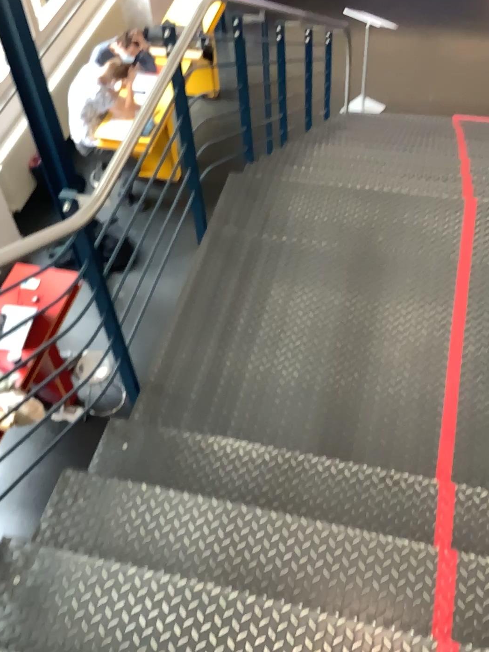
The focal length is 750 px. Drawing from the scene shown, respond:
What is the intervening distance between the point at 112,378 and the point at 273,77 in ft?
7.79

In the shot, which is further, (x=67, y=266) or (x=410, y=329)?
(x=410, y=329)

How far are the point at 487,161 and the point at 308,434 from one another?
93.4 inches

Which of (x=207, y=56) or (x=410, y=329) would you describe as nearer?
(x=410, y=329)

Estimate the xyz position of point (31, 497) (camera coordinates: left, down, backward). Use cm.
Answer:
(62, 50, -221)

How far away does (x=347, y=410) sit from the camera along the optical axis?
2.73m

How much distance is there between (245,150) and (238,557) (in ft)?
7.95

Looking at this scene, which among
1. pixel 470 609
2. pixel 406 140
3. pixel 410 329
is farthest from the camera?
pixel 406 140

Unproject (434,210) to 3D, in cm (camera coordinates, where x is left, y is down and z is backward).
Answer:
(-87, -53, -341)

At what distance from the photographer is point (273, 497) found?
2328 millimetres

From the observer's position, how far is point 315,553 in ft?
6.80

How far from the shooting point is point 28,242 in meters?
1.78

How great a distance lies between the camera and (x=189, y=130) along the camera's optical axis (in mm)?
3172

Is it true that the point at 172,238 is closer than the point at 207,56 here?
Yes

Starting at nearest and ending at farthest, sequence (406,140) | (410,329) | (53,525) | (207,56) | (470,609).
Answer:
(470,609) < (53,525) < (410,329) < (207,56) < (406,140)

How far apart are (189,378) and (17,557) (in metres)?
1.04

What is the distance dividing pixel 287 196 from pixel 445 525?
204 cm

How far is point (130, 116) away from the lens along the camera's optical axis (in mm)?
2291

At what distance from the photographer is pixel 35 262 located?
215cm

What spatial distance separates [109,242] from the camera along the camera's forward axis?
246cm

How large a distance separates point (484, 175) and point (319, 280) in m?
1.43

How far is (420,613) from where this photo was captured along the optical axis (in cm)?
192

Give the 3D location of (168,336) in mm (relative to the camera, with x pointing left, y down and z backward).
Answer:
(304, 43, -3000)
